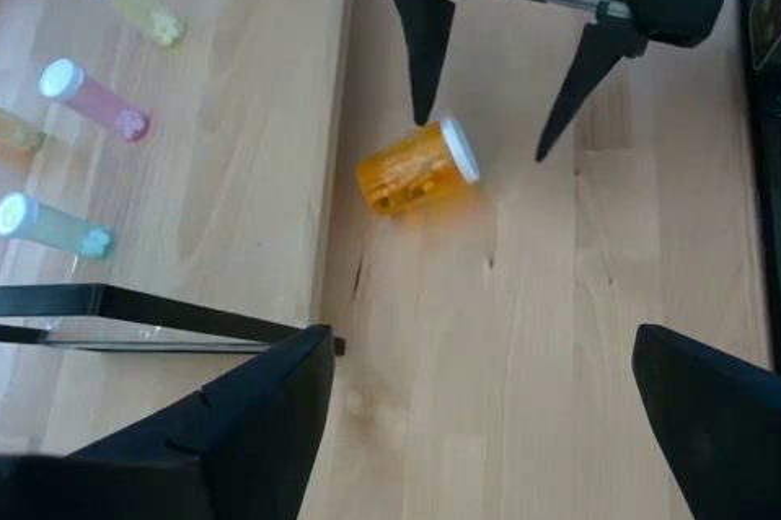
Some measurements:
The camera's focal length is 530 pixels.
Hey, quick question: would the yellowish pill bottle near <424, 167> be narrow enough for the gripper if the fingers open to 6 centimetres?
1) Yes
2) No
1
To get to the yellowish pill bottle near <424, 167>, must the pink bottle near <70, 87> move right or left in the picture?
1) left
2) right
2
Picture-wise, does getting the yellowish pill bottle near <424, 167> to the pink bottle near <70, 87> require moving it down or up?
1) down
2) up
2
